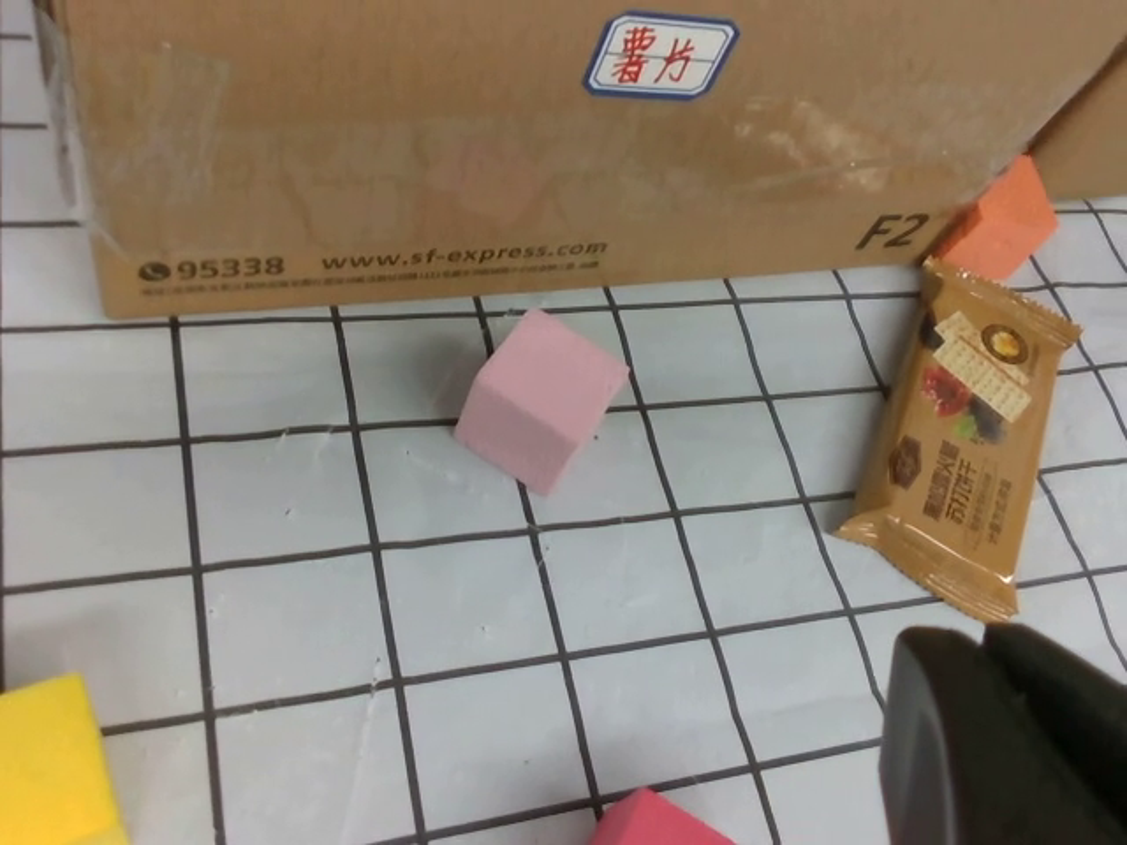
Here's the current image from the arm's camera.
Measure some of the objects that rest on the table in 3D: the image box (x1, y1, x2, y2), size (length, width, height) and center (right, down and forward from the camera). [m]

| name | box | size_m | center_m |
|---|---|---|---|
| pink cube | [454, 310, 629, 495] | [0.037, 0.035, 0.037] | [-0.008, -0.004, 0.328] |

